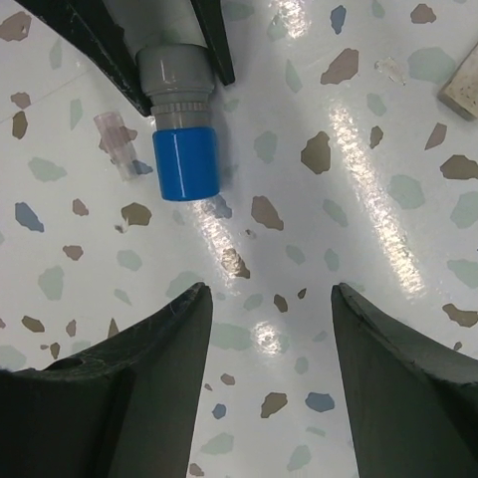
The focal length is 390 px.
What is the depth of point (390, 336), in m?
0.09
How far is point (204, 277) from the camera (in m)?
0.21
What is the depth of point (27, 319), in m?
0.22
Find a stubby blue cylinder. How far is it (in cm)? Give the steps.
Location: (184, 149)
Endpoints: (184, 129), (189, 200)
Span in the image = sqrt((189 - 184)^2 + (200 - 129)^2) = 71 px
Real span: about 3.1 cm
Depth = focal length * real span / span in the image = 390 * 3.1 / 71 = 17.0 cm
